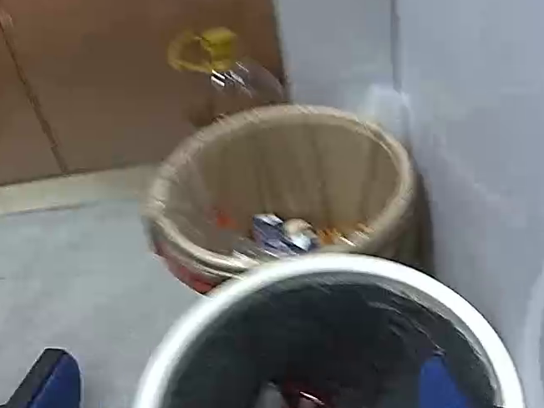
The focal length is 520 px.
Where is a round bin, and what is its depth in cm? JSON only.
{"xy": [322, 165], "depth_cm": 67.1}
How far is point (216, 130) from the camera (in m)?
0.634
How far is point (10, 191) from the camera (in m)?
1.033
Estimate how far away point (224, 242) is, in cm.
49.5
